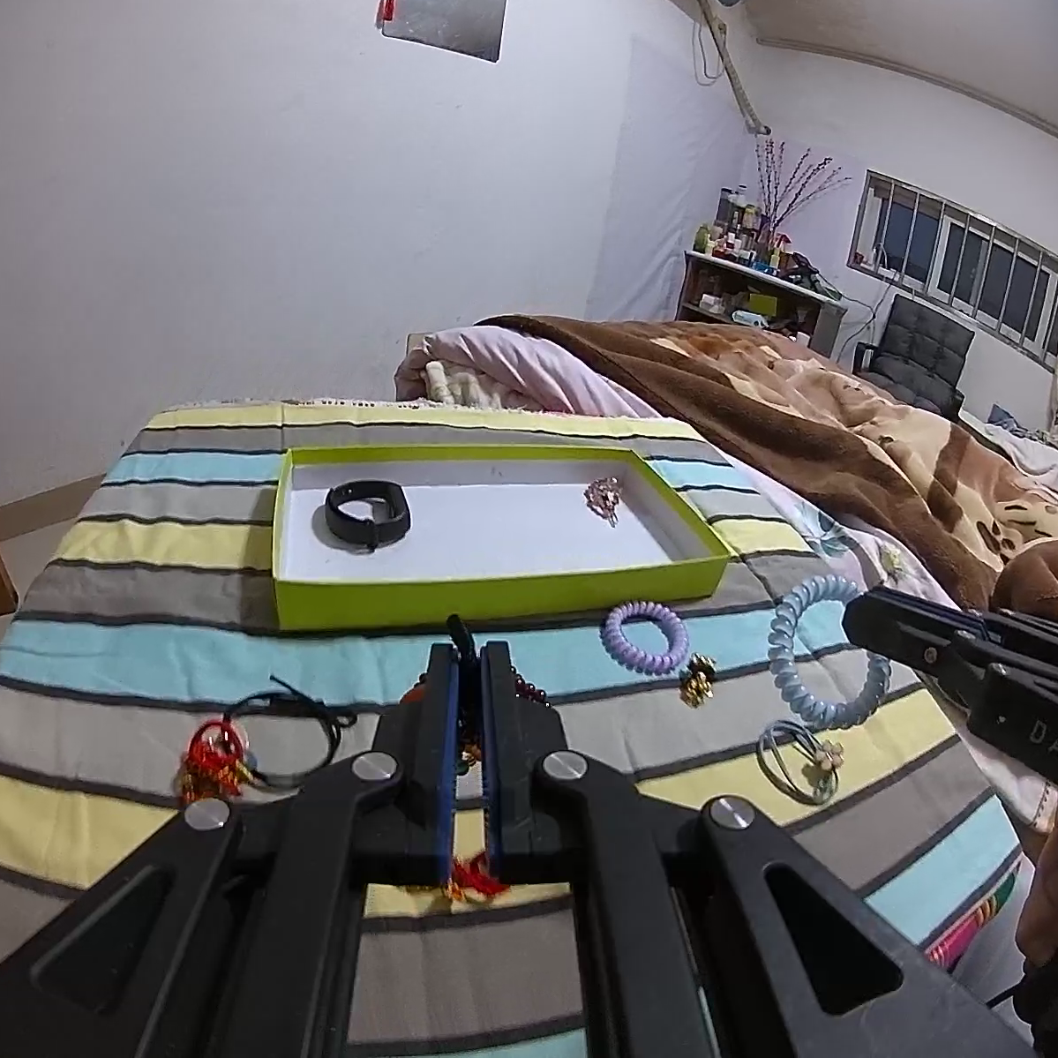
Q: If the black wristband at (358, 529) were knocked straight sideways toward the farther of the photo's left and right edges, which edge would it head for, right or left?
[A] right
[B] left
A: [A]
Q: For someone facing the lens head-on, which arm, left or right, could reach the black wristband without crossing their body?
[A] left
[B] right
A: [B]
